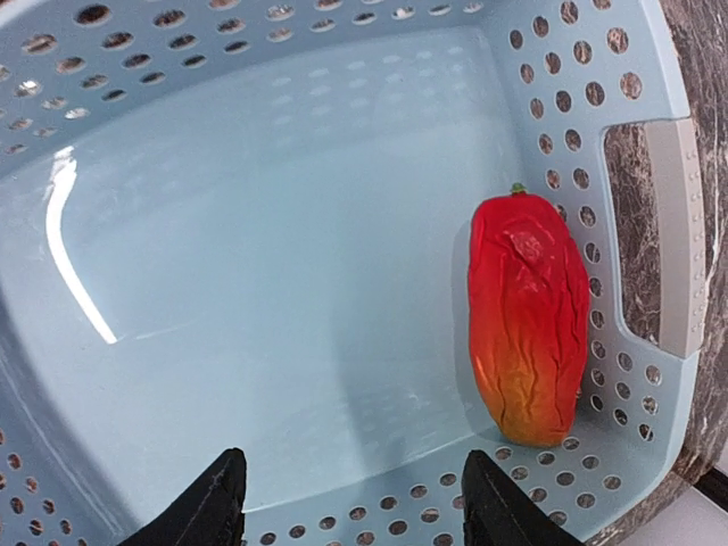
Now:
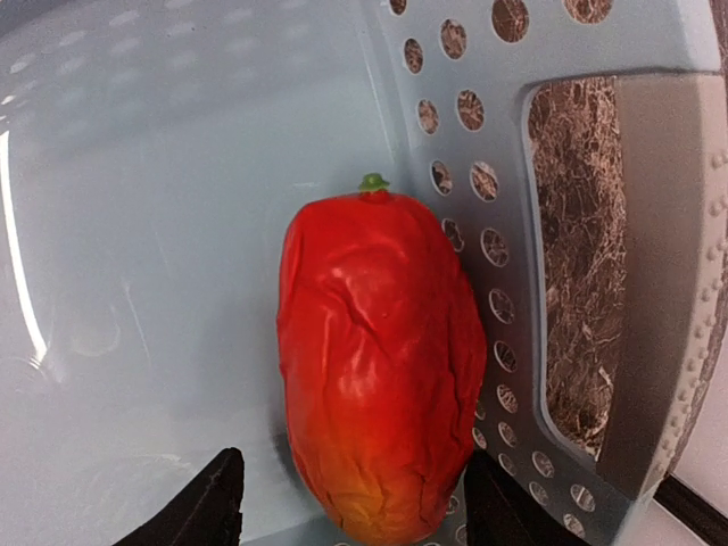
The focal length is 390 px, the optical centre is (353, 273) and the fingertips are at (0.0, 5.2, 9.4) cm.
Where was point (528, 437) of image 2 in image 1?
[612, 344]
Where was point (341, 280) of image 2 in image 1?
[508, 236]
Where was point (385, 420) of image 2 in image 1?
[535, 314]
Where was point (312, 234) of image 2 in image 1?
[490, 215]
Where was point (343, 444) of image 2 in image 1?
[511, 332]
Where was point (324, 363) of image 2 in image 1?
[501, 282]
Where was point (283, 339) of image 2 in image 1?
[475, 277]
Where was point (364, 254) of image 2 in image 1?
[521, 220]
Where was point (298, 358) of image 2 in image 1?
[485, 285]
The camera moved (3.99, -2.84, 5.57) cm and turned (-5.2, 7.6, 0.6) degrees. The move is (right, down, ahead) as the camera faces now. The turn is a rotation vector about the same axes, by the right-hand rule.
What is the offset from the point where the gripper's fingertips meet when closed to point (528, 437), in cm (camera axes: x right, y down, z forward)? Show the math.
Same point in image 1: (612, 344)
Lens distortion: noticeable, but triangulation still works here
With the camera's turn undone = (612, 344) rotated by (5.2, -7.6, -0.6) degrees = (541, 302)
Shift in y = 302 - 437 = -135 px
Pixels from centre = 302 - 273 = 29 px
Depth = (focal length * move down - pixels from centre * move ahead) / shift = (390 * (-2.84) - 29 * 5.57) / (-135) = (-1107.6 - 161.53) / (-135) = -1269.13 / (-135) = 9.4 cm
Right of the camera ≈ 4.8 cm
Down from the camera ≈ 4.5 cm
From the fingertips = (right, down, depth) - fingertips = (4.8, 4.5, 9.4) - (0.0, 5.2, 9.4) = (4.8, -0.7, 0.0) cm
Would the fingertips close on that exact spot? maybe
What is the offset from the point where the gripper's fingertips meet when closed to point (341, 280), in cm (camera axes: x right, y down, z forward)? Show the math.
Same point in image 1: (508, 236)
Lens distortion: too large to triangulate
Depth by eye ≈ 7.6 cm
Right of the camera = (x - centre x) * depth / focal length = (341 - 353) * 7.6 / 390 = -0.2 cm
Down from the camera = (y - centre y) * depth / focal length = (280 - 273) * 7.6 / 390 = 0.1 cm
From the fingertips = (right, down, depth) - fingertips = (-0.2, 0.1, 7.6) - (0.0, 5.2, 9.4) = (-0.2, -5.1, -1.8) cm
Would the fingertips close on that exact spot? no
